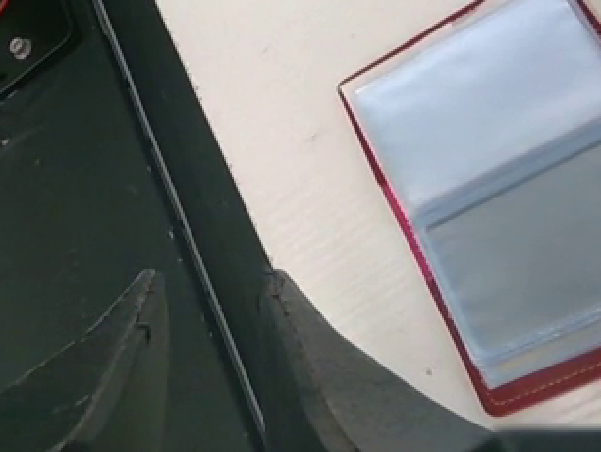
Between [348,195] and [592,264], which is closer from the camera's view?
[592,264]

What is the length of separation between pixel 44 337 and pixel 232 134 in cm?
14.1

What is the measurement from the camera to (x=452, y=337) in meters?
0.303

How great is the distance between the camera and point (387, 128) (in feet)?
1.069

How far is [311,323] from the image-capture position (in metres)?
0.114

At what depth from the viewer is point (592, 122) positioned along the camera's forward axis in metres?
0.294

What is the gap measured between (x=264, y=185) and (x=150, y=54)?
0.115 m

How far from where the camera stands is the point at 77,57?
42.9 centimetres

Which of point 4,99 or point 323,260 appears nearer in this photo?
point 323,260

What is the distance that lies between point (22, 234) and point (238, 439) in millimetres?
171

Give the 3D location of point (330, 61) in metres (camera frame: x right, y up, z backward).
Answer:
(0.014, 0.077, -0.361)

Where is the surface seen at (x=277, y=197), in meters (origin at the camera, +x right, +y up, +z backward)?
(-0.011, 0.013, -0.353)

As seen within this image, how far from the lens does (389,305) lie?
31.8 centimetres

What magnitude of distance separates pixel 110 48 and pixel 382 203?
195mm

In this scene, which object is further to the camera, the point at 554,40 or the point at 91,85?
the point at 91,85

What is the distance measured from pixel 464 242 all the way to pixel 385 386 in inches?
8.49

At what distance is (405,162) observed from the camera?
32.0 cm

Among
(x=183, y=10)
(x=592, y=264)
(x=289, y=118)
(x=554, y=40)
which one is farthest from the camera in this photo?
(x=183, y=10)

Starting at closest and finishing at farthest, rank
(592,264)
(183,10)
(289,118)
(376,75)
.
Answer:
(592,264) < (376,75) < (289,118) < (183,10)

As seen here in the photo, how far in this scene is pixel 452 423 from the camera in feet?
0.264

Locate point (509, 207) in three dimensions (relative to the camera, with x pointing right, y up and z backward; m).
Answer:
(0.078, 0.007, -0.298)

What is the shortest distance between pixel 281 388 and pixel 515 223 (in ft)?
0.673

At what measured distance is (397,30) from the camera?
35.0 centimetres
